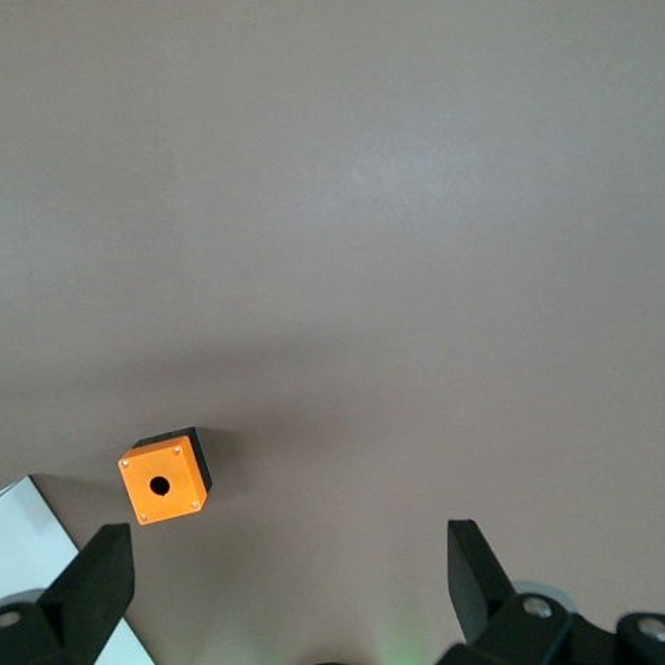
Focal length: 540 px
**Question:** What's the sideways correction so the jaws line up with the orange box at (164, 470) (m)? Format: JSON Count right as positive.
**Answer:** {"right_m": -0.159}

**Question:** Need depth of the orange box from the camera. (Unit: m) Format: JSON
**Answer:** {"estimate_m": 0.572}

